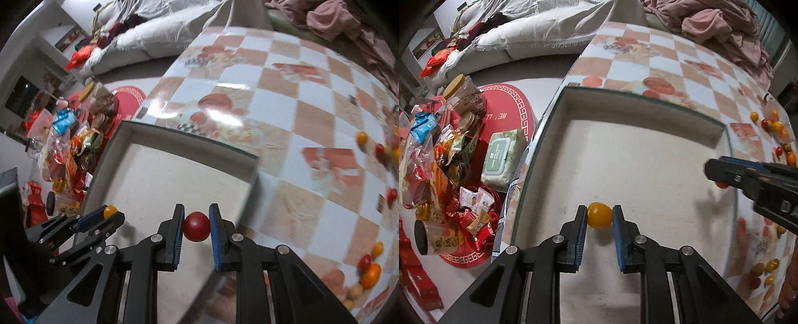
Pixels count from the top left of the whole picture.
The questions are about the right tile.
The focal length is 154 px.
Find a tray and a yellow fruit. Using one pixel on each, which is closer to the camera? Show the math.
Tray: pixel (624, 105), depth ≈ 16.6 cm
Yellow fruit: pixel (600, 215), depth ≈ 11.5 cm
Depths: 11.5 < 16.6
Closer to the camera: yellow fruit
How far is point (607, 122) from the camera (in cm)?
17.6
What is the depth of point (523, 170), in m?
0.162
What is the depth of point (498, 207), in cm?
30.0
